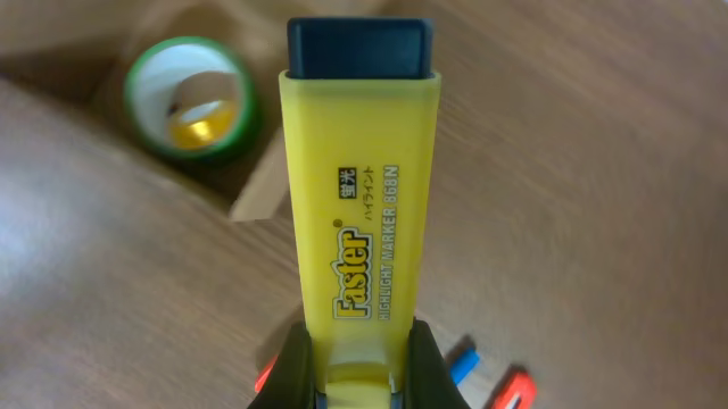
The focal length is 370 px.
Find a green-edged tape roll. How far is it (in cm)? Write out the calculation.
Pixel: (188, 58)
Edges: (192, 36), (192, 160)
Apparent size = 160 - 36 = 124 px
Real size: about 9.2 cm
Distance from the camera = focal length * real size / apparent size = 370 * 9.2 / 124 = 27.5 cm
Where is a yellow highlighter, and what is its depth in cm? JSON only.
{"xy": [360, 84], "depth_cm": 5.5}
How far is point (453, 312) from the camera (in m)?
0.32
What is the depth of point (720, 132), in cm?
33.5
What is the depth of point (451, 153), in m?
0.33
